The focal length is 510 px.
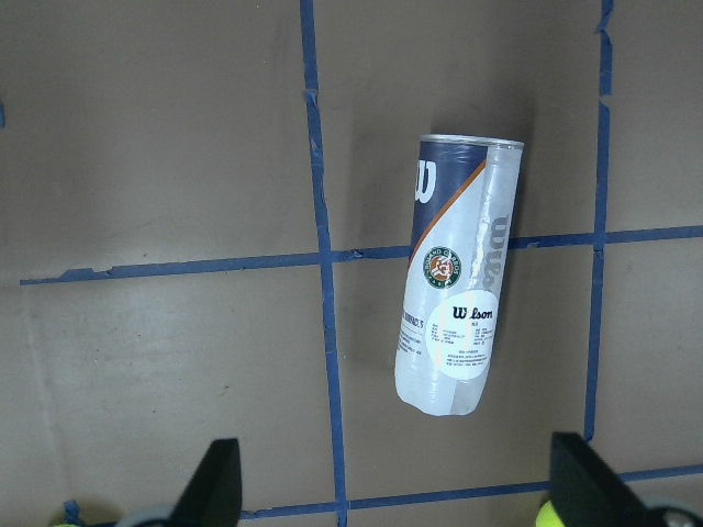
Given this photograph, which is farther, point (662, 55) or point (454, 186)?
point (662, 55)

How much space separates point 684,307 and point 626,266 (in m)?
0.073

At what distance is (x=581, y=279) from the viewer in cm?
45.0

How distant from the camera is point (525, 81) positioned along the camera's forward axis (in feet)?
1.346

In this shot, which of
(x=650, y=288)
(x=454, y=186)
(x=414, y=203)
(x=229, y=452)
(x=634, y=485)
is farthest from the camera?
(x=634, y=485)

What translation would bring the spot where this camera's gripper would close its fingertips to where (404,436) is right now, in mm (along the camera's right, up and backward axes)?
(32, -103, -310)

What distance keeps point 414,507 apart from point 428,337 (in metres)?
0.210

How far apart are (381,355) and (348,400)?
0.052 m

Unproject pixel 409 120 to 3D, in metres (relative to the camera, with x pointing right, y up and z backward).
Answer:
(0.041, 0.113, -0.411)

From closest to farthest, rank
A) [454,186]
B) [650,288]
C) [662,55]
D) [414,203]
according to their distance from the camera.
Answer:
1. [454,186]
2. [414,203]
3. [662,55]
4. [650,288]

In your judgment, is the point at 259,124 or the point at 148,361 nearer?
the point at 259,124

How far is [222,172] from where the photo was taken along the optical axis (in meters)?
0.408

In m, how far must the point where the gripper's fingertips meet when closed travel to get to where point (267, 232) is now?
0.287

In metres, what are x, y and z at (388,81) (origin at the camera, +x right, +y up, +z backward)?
(0.024, 0.142, -0.403)

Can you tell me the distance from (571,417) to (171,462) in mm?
372

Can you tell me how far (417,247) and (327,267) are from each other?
8.8 centimetres

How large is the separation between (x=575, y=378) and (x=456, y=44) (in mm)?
313

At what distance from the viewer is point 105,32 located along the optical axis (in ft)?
1.245

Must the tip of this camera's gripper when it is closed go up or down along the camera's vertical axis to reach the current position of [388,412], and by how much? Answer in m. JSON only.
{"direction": "down", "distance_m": 0.079}

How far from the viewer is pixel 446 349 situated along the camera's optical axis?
0.375m

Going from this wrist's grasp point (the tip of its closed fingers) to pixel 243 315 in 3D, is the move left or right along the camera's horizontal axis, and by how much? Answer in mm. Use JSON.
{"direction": "left", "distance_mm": 109}

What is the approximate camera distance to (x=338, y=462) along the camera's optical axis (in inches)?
18.52

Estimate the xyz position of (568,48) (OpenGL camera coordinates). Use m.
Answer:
(0.169, 0.170, -0.407)

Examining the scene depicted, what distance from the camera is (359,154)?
413 millimetres

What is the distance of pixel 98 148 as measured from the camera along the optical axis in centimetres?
39.7

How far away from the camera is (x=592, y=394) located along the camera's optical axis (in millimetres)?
475
